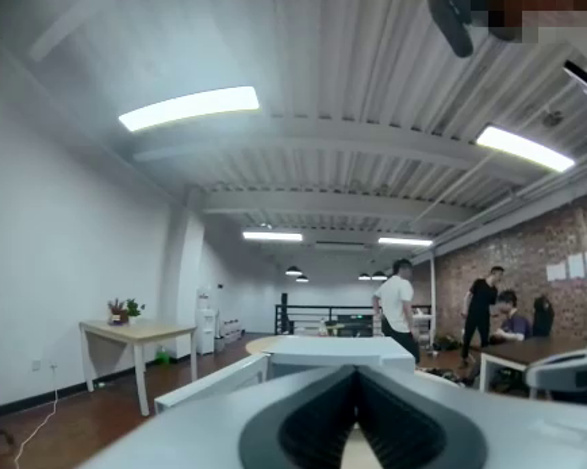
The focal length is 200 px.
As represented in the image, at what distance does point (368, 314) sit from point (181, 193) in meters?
5.240

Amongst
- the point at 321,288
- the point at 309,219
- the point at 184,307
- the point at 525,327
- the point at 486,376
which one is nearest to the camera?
the point at 486,376

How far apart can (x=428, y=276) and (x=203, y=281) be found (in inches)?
210.67

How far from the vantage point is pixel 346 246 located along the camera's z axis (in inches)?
204.44

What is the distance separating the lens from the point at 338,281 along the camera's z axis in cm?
520.6

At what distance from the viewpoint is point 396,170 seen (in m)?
2.558

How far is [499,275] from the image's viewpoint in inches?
70.45

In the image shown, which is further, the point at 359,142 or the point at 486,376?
the point at 359,142

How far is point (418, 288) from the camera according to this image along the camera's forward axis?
4625mm

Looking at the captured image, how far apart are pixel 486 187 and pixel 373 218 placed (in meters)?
2.275

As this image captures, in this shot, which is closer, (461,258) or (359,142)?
(359,142)

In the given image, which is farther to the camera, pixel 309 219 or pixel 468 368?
pixel 309 219

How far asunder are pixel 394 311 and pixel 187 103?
98.78 inches

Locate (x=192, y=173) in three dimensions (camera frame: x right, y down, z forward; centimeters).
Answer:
(-157.7, -95.1, 320.0)

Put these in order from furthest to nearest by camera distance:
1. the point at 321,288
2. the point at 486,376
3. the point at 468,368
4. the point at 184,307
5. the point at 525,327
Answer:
the point at 321,288 → the point at 184,307 → the point at 468,368 → the point at 525,327 → the point at 486,376

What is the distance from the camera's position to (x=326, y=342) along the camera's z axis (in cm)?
64.2

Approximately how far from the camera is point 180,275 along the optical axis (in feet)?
10.315

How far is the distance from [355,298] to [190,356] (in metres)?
3.941

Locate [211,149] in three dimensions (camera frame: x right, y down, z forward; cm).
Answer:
(-88.5, -90.1, 217.9)

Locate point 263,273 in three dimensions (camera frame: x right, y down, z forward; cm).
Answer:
(-86.1, 106.4, 572.0)

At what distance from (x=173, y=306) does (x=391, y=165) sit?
3768 mm

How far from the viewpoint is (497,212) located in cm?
229.8

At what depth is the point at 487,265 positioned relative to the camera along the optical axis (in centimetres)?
259.7
